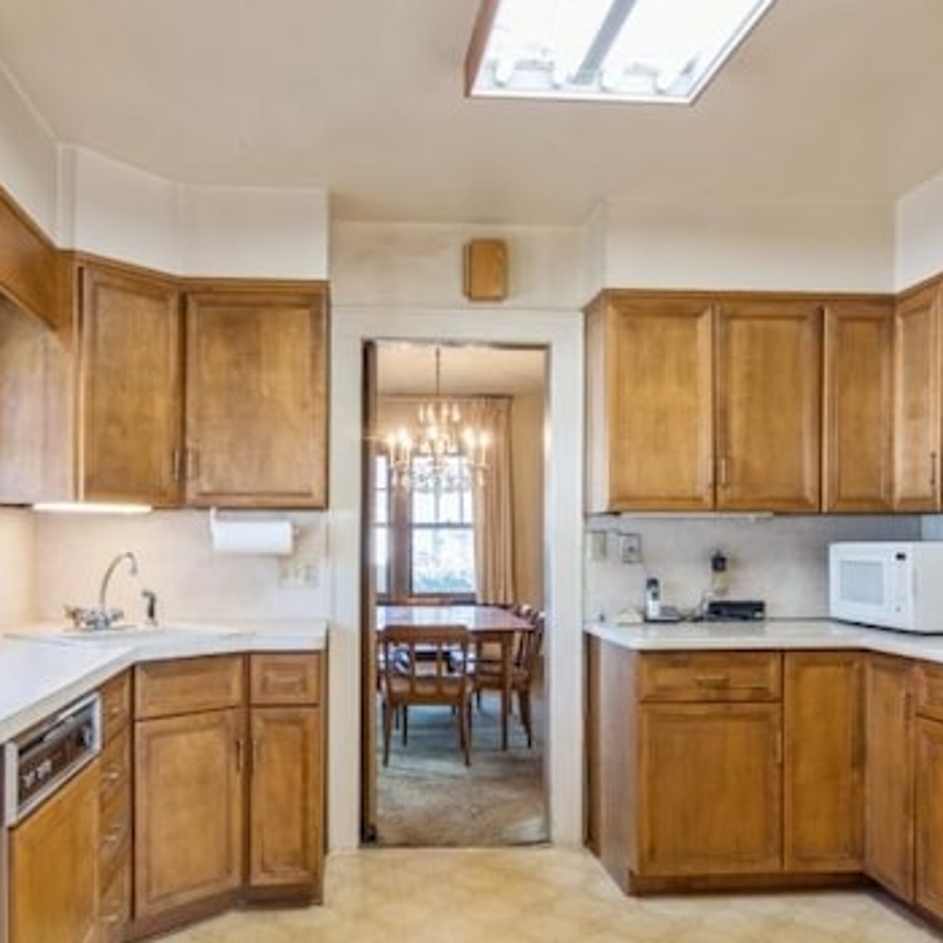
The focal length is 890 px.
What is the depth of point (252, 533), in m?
3.379
